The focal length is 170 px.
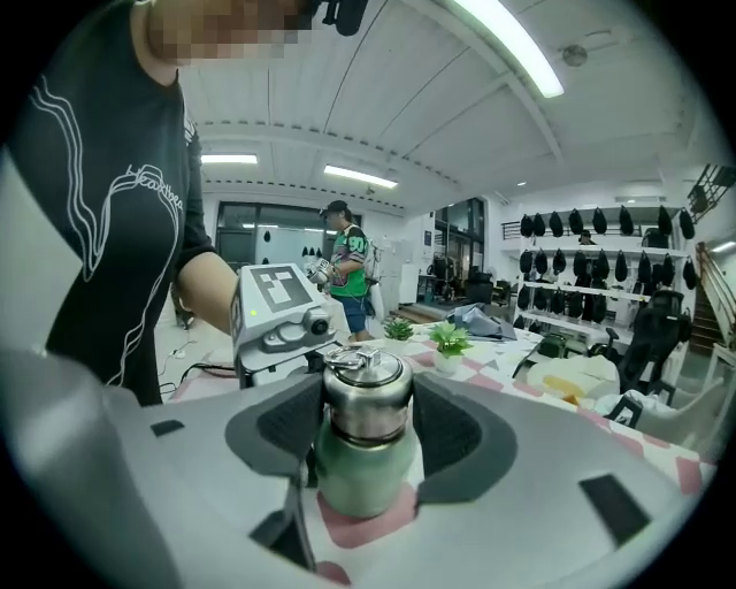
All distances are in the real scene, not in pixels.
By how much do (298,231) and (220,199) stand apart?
2.066 m

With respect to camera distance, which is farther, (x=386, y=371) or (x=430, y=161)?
(x=430, y=161)

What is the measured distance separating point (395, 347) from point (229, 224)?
185.30 inches

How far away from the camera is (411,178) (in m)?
2.899

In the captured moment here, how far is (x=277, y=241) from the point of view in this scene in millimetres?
3810

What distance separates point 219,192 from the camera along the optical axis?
9.581 ft

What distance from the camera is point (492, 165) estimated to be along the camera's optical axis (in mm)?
2020

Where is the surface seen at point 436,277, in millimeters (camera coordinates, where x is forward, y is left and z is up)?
(5158, -2161, 443)

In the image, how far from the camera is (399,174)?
2.792 m

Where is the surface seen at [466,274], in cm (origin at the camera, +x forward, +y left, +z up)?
(539.6, -337.3, 60.0)

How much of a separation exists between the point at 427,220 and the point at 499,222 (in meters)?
2.771

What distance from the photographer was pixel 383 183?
256.5 cm

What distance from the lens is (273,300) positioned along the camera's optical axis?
142 millimetres

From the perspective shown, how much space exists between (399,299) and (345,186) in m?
2.954

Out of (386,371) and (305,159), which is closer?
(386,371)

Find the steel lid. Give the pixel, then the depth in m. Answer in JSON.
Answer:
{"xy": [366, 396], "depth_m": 0.078}

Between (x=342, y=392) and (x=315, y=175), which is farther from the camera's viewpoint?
(x=315, y=175)

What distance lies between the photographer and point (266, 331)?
0.136 metres
